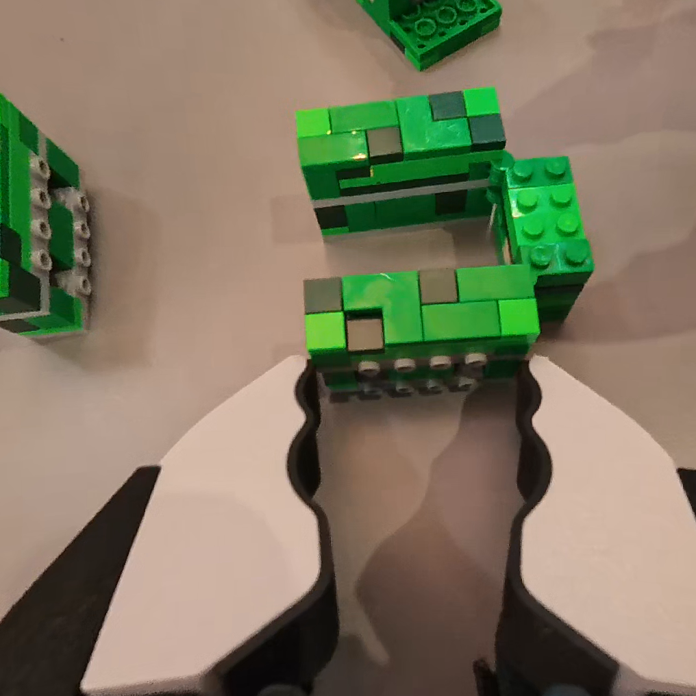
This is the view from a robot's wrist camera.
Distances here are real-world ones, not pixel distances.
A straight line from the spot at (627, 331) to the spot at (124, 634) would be 13 centimetres long.
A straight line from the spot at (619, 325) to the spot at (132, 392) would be 13 centimetres long.
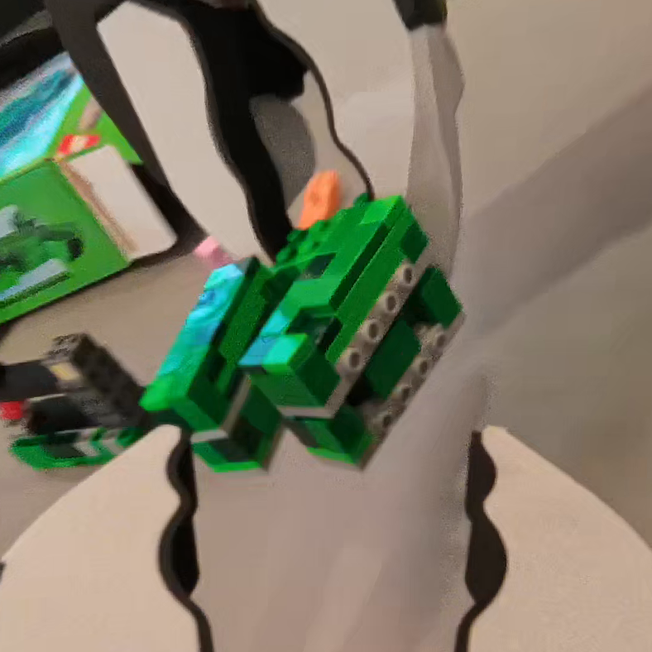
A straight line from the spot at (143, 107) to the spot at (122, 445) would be 15 centimetres long.
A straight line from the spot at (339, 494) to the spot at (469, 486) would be 12 centimetres long.
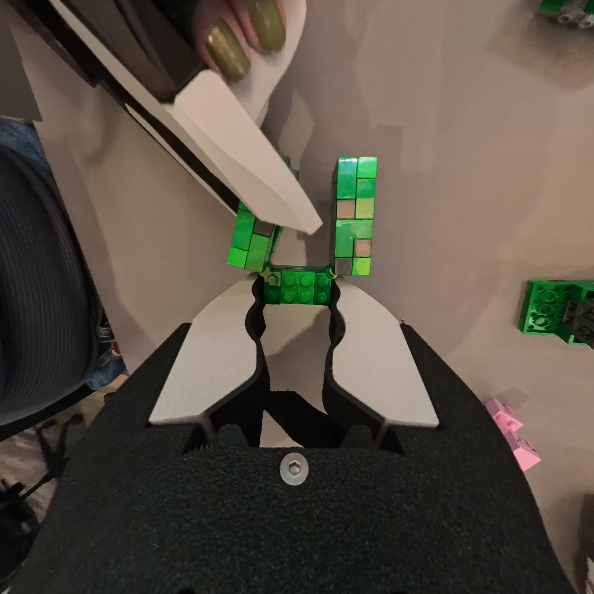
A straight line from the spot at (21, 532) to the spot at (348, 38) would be 271 centimetres long.
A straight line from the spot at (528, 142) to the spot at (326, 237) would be 11 centimetres long.
